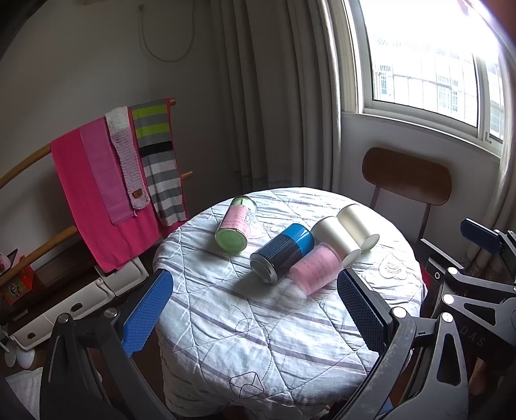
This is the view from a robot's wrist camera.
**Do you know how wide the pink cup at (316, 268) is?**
around 7.7 cm

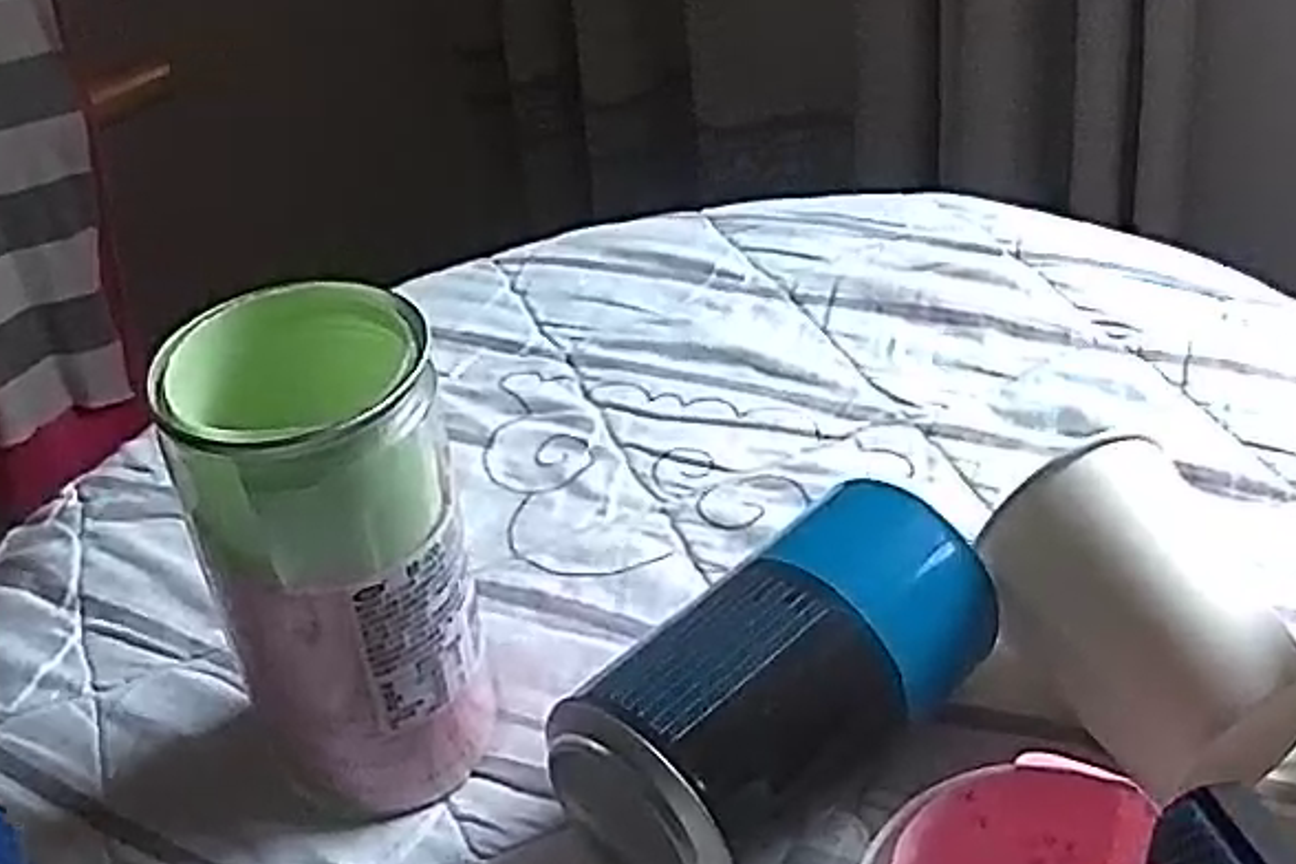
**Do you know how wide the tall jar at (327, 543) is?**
around 6.1 cm

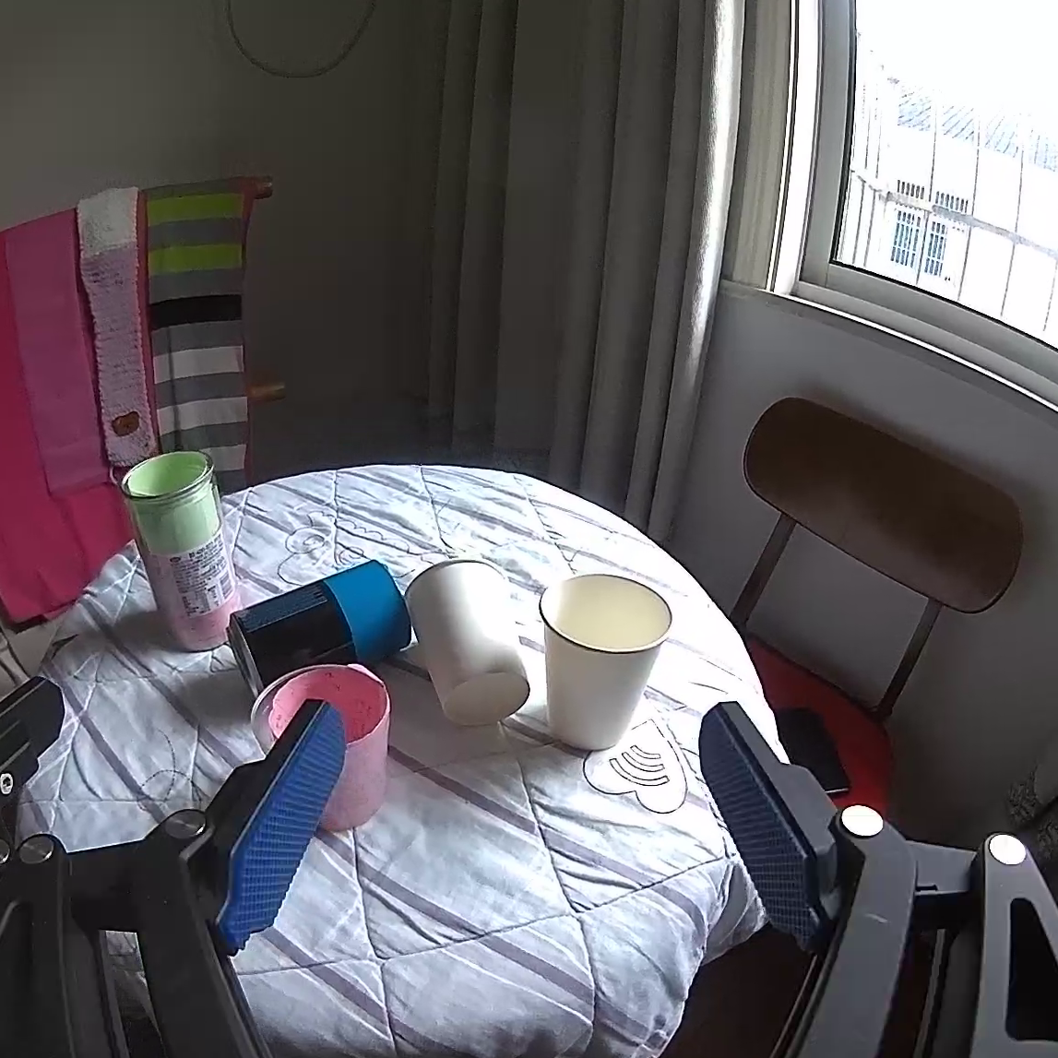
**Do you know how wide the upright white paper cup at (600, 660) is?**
around 5.9 cm

